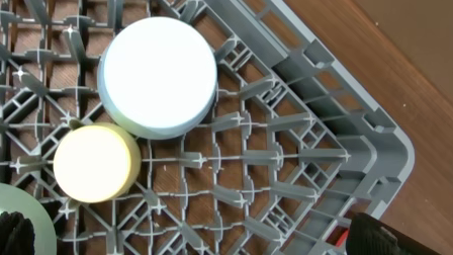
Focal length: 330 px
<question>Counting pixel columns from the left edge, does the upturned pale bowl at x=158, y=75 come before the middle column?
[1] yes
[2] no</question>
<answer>1</answer>
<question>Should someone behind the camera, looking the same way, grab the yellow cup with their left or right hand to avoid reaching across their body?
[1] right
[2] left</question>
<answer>2</answer>
